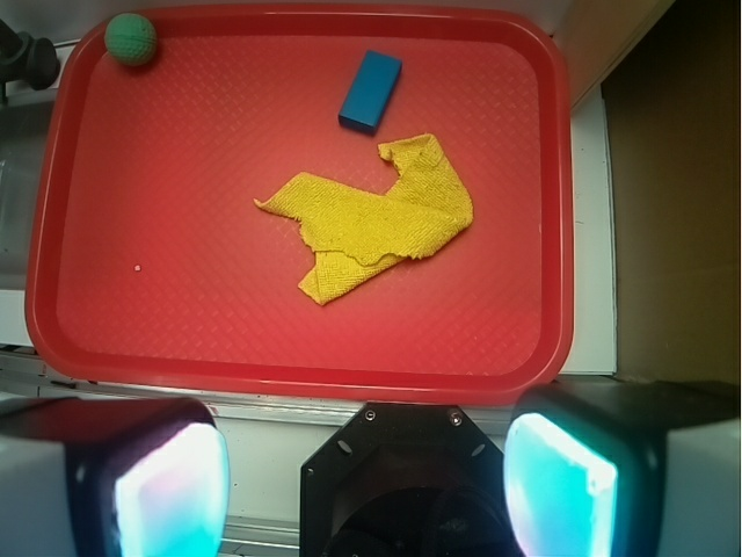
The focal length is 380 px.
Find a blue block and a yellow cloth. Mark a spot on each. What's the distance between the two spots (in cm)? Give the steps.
Blue block: at (371, 92), depth ≈ 29.6 cm
Yellow cloth: at (377, 222), depth ≈ 29.2 cm
Offset in the image plane ≈ 10.3 cm
Depth offset = 29.6 − 29.2 = 0.4 cm
Total distance = √(offset in the image plane² + depth offset²) = √(10.3² + 0.4²) = 10.3 cm
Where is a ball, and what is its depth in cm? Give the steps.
Location: (131, 38)
Edges: (104, 40), (157, 40)
Apparent span = 157 − 104 = 53 px
Physical span ≈ 4.3 cm
Distance from the camera = focal length × physical span ÷ apparent span = 380 × 4.3 ÷ 53 = 30.8 cm
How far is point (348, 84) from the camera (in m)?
0.31
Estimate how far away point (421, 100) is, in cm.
30.7
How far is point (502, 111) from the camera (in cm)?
30.6
